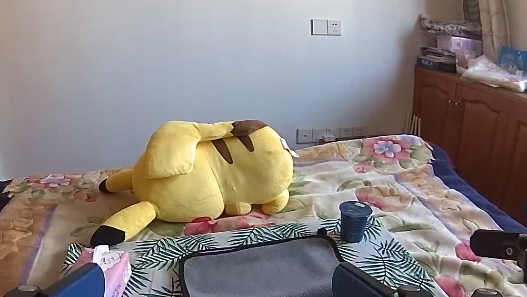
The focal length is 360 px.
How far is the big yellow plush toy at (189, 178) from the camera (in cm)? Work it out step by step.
Actual span ≈ 22.3 cm
Opposite edges: (178, 121), (197, 217)
Span in the image = √((197 - 178)² + (217 - 121)²) = 98 px
Depth = focal length · actual span / span in the image = 360 · 22.3 / 98 = 81.9 cm
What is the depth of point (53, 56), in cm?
156.9
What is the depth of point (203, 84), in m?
1.727
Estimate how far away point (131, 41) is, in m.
1.595
